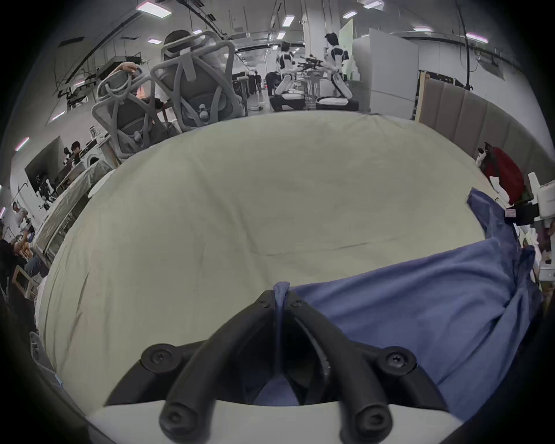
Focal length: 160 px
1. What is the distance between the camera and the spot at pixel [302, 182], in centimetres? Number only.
27.8
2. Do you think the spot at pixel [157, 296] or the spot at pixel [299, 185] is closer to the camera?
spot at pixel [157, 296]
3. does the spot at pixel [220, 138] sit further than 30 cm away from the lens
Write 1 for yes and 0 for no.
1
